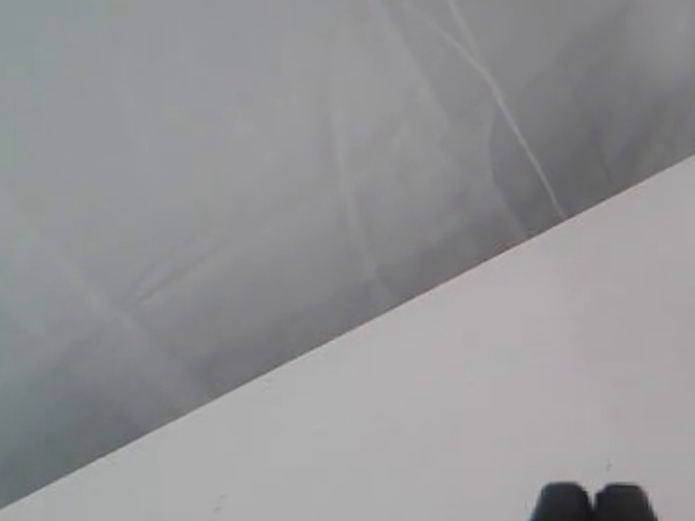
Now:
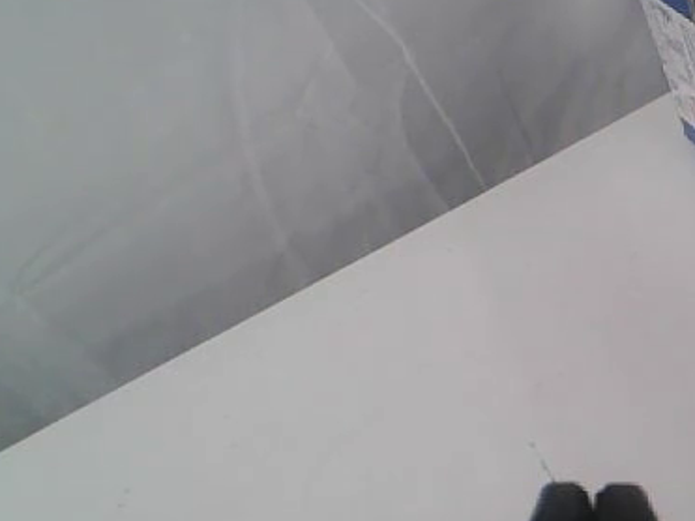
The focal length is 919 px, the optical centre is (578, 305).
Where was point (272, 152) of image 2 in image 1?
[364, 181]
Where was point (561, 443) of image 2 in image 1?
[637, 466]
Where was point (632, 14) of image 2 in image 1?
out of view
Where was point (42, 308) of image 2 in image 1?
[146, 323]
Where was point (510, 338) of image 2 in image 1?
[587, 363]
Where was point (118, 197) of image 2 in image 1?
[221, 220]
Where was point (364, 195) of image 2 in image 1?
[447, 223]
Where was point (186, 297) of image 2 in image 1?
[278, 315]
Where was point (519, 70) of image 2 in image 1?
[599, 105]
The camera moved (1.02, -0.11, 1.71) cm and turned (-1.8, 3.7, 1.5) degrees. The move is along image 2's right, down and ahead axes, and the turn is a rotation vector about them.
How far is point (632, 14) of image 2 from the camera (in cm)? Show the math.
In image 1: out of view, so can't triangulate
Depth ≈ 68.2 cm
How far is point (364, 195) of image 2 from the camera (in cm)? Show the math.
In image 1: (447, 223)
Lens distortion: small
Corrected for the turn = (447, 223) rotated by (1.8, -3.7, -1.5) degrees = (383, 197)
Shift in x = 383 - 364 = 19 px
Pixels from centre = 383 - 578 = -195 px
Depth = (focal length * move right - pixels from centre * move ahead) / shift = (919 * 1.02 - (-195) * 1.71) / 19 = (937.38 - (-333.45)) / 19 = 1270.83 / 19 = 66.9 cm
